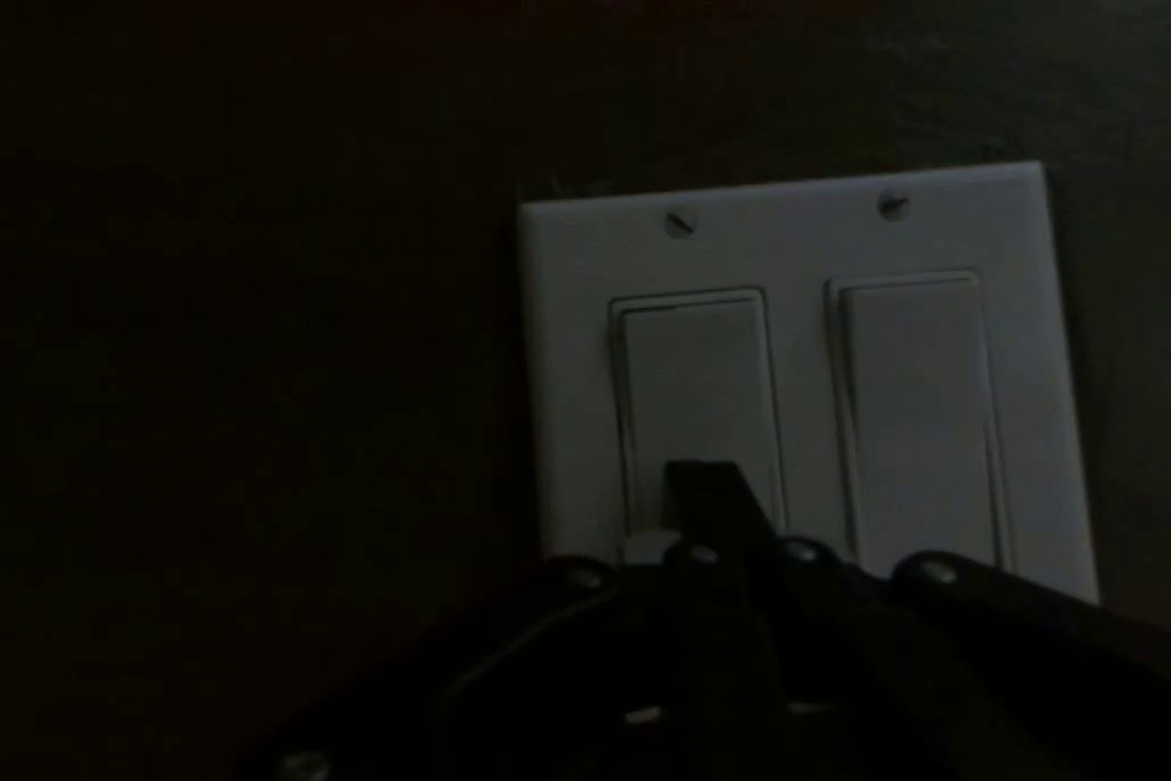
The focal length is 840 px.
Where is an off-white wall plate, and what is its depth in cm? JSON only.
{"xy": [571, 377], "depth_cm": 17.0}
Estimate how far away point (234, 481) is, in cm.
17.1
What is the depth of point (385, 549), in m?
0.172
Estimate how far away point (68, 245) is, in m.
0.172
